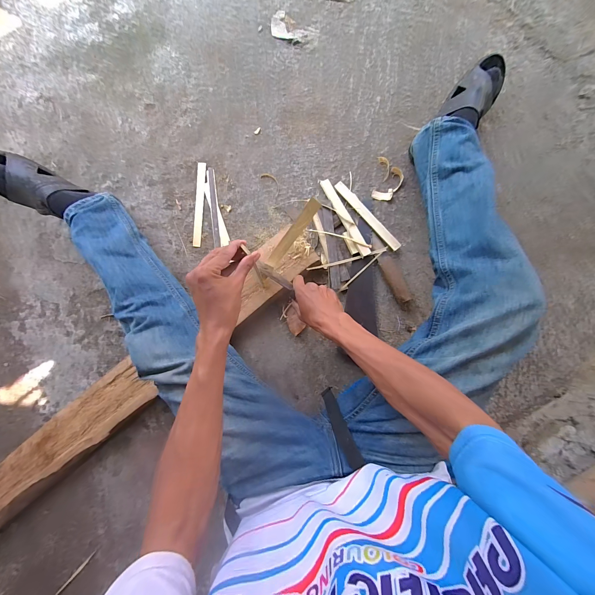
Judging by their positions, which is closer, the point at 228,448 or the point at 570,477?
the point at 228,448

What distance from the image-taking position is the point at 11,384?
0.695 metres

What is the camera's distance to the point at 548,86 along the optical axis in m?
0.642

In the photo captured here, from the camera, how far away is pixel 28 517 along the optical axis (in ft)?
2.171

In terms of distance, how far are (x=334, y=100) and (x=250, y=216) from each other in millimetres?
379

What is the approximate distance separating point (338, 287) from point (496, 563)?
0.498 m

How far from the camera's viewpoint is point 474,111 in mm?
565

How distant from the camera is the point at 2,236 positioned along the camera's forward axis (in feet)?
2.355

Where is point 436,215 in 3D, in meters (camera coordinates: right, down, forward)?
(0.283, -0.166, 0.527)

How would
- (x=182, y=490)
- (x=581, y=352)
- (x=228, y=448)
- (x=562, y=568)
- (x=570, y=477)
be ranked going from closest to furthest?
1. (x=562, y=568)
2. (x=182, y=490)
3. (x=228, y=448)
4. (x=570, y=477)
5. (x=581, y=352)

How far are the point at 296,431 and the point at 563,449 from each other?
21.80 inches

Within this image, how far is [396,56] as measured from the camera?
0.673 m

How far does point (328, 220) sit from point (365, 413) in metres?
0.440

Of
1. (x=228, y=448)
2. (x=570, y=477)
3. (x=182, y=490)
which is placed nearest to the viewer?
(x=182, y=490)

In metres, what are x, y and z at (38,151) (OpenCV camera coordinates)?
(-0.727, -0.408, 0.725)

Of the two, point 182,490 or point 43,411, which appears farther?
point 43,411

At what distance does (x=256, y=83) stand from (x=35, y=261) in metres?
0.775

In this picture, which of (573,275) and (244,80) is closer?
(573,275)

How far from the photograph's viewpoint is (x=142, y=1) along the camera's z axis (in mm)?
724

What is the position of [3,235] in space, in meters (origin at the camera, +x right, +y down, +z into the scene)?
(-0.814, -0.171, 0.717)

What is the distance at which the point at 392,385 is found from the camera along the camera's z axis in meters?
0.346

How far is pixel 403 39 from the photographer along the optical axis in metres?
0.671

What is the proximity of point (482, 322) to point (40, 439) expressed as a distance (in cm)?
97.9
